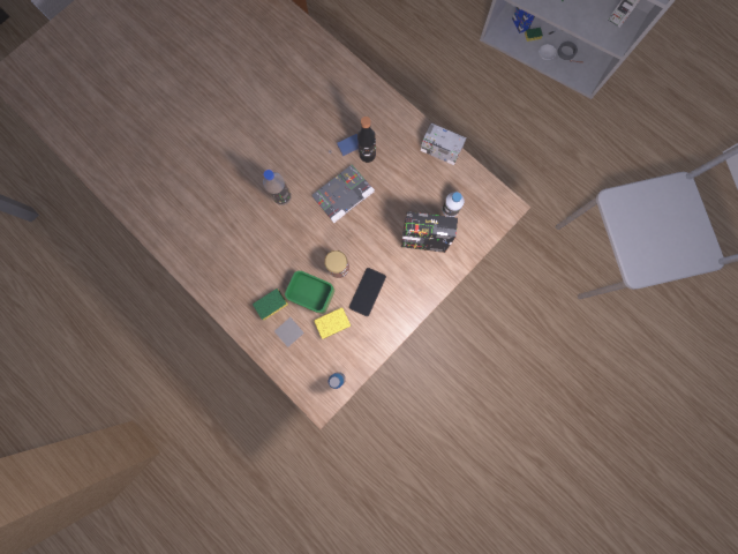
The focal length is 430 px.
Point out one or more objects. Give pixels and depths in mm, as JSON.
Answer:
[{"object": "can", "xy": [337, 263], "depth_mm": 1363}, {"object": "bottle", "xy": [367, 141], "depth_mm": 1390}, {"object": "phone", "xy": [367, 292], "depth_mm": 1448}, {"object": "bin", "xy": [309, 292], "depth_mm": 1458}]

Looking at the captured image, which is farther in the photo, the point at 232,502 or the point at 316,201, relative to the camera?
the point at 232,502

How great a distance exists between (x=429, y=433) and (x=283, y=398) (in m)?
0.75

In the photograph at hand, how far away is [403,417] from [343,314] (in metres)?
0.94

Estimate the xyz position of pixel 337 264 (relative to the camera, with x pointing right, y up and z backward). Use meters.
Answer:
(-0.101, 0.039, -1.363)

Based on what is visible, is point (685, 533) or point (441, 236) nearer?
point (441, 236)

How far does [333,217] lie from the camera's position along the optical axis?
58.54 inches

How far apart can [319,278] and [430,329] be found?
3.115ft

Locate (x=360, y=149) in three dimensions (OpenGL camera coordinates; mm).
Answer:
(-30, 435, -1458)

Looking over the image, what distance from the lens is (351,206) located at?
149.3 centimetres

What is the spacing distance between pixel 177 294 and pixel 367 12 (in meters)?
1.95

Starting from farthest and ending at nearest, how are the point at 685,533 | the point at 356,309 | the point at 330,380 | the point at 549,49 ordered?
the point at 549,49 → the point at 685,533 → the point at 356,309 → the point at 330,380

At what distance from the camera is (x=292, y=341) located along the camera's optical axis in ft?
4.69

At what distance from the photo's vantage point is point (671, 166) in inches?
90.90

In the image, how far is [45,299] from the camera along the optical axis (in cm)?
225.5

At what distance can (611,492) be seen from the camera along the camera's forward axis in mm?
2038

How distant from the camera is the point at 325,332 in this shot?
4.620 ft

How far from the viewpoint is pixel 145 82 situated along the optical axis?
63.38 inches
